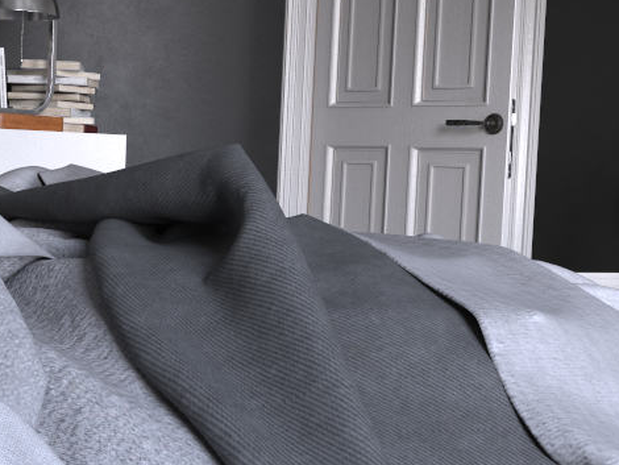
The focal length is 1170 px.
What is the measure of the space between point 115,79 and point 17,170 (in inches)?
92.1

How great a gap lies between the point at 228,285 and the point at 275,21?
4230 millimetres

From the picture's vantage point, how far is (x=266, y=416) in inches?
34.8

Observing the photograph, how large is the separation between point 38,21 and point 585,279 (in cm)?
357

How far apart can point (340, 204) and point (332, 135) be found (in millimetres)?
309

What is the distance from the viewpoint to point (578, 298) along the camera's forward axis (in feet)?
3.84

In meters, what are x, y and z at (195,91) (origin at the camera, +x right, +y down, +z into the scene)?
(-0.49, -0.60, 4.97)

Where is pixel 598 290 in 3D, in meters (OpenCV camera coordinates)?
(0.32, 0.06, 1.35)

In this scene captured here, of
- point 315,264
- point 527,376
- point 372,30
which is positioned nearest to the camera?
point 527,376

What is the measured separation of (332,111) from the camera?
203 inches

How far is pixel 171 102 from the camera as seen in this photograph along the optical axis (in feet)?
16.2

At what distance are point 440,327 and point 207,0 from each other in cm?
411

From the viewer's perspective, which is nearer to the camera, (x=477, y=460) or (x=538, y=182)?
(x=477, y=460)

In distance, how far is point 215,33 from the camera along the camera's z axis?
5.00 m

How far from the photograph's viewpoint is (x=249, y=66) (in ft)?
16.7

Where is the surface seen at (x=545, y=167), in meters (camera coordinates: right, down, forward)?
(1.15, -0.32, 5.87)

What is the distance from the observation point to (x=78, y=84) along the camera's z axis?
4.32 m

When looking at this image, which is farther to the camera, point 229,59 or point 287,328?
point 229,59

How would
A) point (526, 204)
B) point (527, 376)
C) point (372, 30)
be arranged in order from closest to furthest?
point (527, 376) < point (372, 30) < point (526, 204)

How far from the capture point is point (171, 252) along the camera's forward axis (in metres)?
1.13

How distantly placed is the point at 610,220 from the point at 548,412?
529 centimetres

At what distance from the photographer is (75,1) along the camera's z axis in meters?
4.70

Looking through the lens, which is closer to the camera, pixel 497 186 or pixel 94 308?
pixel 94 308
